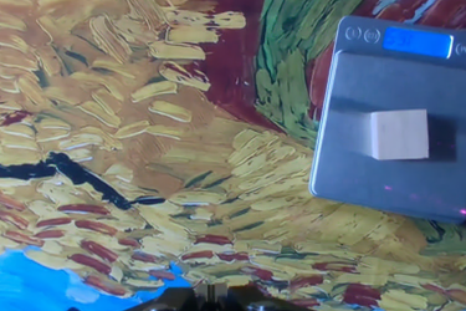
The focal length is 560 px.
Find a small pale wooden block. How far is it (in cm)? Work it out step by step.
Location: (398, 127)
Edges: (398, 111), (400, 159)
Size in pixels = √((400 − 398)² + (159 − 111)²) = 48 px
True size ≈ 2.9 cm
Depth = focal length × true size / size in pixels = 560 × 2.9 / 48 = 33.8 cm
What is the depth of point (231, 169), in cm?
40.5
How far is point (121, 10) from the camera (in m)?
0.413
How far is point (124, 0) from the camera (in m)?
0.412
